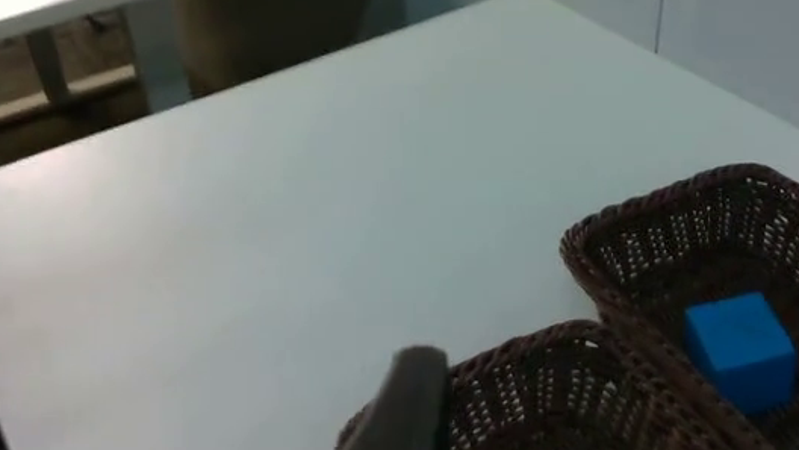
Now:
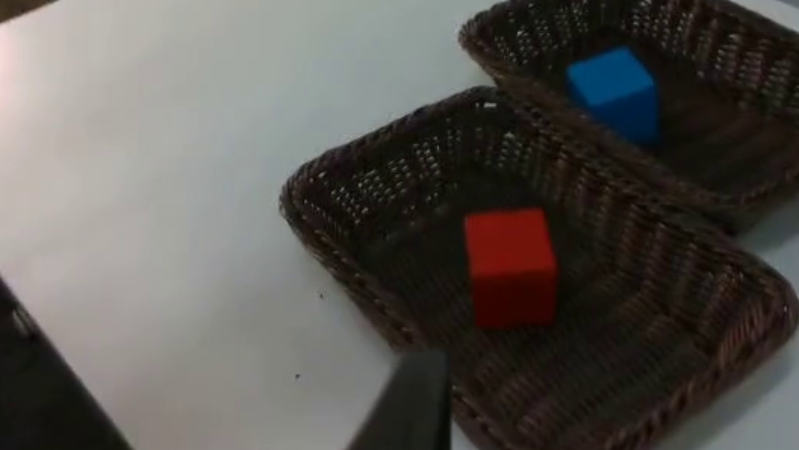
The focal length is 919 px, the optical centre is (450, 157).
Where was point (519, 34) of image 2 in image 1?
[630, 243]
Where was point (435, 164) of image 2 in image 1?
[520, 408]
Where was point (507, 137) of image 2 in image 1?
[609, 387]
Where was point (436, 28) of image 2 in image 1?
[533, 205]
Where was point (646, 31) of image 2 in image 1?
[779, 253]
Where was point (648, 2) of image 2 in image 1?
[784, 221]
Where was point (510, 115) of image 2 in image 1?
[615, 364]
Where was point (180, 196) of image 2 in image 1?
[228, 396]
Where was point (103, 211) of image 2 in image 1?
[142, 404]
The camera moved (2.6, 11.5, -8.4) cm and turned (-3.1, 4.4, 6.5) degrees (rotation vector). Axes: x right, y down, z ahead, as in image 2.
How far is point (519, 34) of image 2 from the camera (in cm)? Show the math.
Same point in image 1: (630, 243)
Lens distortion: small
With the camera's turn undone = (630, 243) rotated by (3.1, -4.4, -6.5) degrees = (563, 176)
Shift in y = 176 − 34 = 142 px
Pixels from centre = 176 − 157 = 19 px
Depth = (focal length × move down − pixels from centre × move ahead) ÷ shift = (919 × 11.5 − 19 × (-8.4)) ÷ 142 = (10568.5 − (-159.6)) ÷ 142 = 10728.1 ÷ 142 = 75.5 cm
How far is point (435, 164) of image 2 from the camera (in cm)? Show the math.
Same point in image 1: (520, 408)
Lens distortion: small
With the camera's turn undone = (520, 408) rotated by (3.1, -4.4, -6.5) degrees = (474, 349)
Shift in y = 349 − 164 = 185 px
Pixels from centre = 349 − 157 = 192 px
Depth = (focal length × move down − pixels from centre × move ahead) ÷ shift = (919 × 11.5 − 192 × (-8.4)) ÷ 185 = (10568.5 − (-1612.8)) ÷ 185 = 12181.3 ÷ 185 = 65.8 cm
